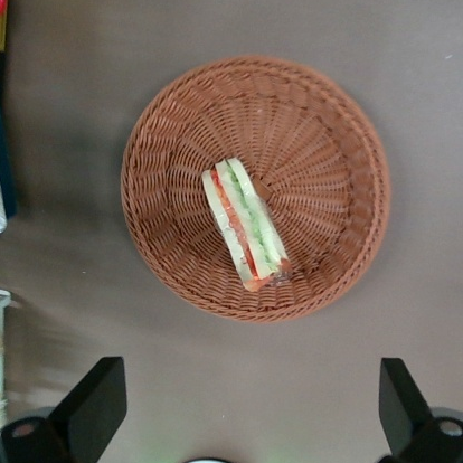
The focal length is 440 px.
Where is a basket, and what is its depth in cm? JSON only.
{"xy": [309, 147], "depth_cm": 49.2}
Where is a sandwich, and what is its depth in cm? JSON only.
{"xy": [258, 255], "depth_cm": 43.0}
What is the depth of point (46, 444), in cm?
10.0
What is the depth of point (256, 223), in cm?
44.7
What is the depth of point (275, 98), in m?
0.48
